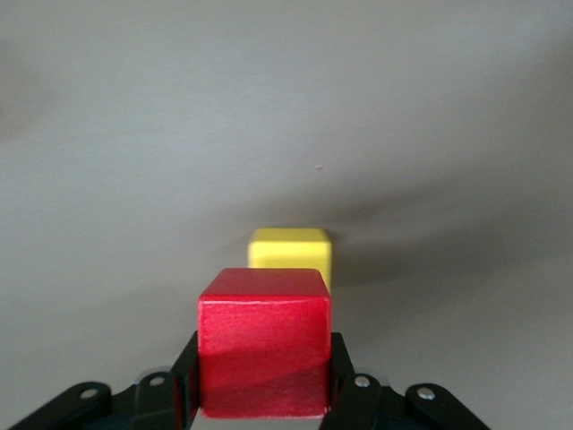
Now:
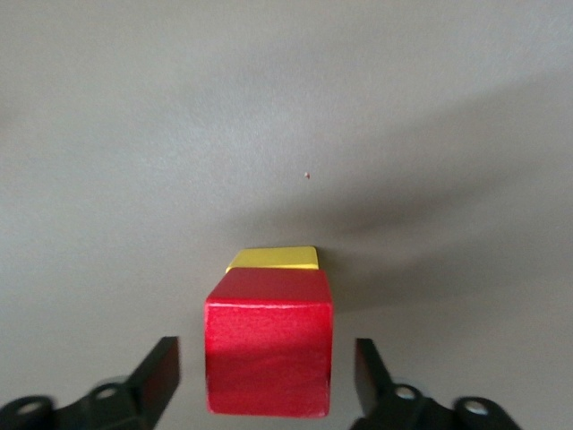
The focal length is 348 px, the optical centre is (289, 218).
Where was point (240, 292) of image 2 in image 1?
moved
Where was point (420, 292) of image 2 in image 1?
[407, 272]
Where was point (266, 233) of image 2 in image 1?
[280, 214]
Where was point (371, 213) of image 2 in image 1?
[371, 203]
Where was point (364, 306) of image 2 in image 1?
[360, 282]
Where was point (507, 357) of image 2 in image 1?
[473, 329]
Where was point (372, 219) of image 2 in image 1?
[371, 208]
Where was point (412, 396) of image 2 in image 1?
on the gripper
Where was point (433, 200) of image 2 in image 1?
[424, 194]
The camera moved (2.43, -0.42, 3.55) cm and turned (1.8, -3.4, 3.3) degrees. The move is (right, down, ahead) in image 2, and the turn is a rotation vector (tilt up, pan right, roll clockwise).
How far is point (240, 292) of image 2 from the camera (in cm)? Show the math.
Same point in image 1: it moved, so can't triangulate
Estimated depth ≈ 14.3 cm
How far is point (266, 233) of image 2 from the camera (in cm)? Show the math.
Same point in image 1: (280, 214)
Lens distortion: small
Corrected for the turn = (280, 214) rotated by (-1.8, 3.4, -3.3) degrees = (301, 225)
Shift in x = 301 - 266 = 35 px
Pixels from centre = 301 - 289 = 12 px
Depth = (focal length · move right - pixels from centre · move ahead) / shift = (348 · 2.43 - 12 · 3.55) / 35 = (845.64 - 42.6) / 35 = 803.04 / 35 = 22.9 cm
